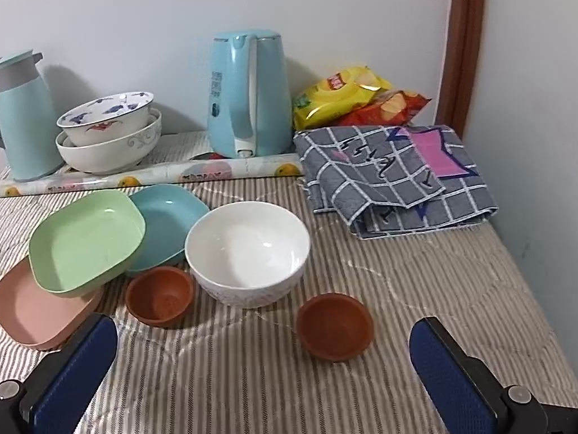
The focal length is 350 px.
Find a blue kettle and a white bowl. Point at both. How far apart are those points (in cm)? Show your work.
Blue kettle: pixel (249, 120), depth ≈ 46.5 cm
White bowl: pixel (249, 250), depth ≈ 38.2 cm
Difference in the image plane ≈ 17.1 cm
Depth difference = 46.5 - 38.2 = 8.3 cm
Straight-line distance = sqrt(difference in the image plane^2 + depth difference^2) = sqrt(17.1^2 + 8.3^2) = 19.0 cm
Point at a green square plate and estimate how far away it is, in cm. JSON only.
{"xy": [86, 242], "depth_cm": 37.7}
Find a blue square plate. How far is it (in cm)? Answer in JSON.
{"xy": [171, 209], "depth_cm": 45.8}
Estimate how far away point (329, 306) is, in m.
0.318
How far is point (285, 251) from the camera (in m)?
0.365
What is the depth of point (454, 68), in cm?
58.5
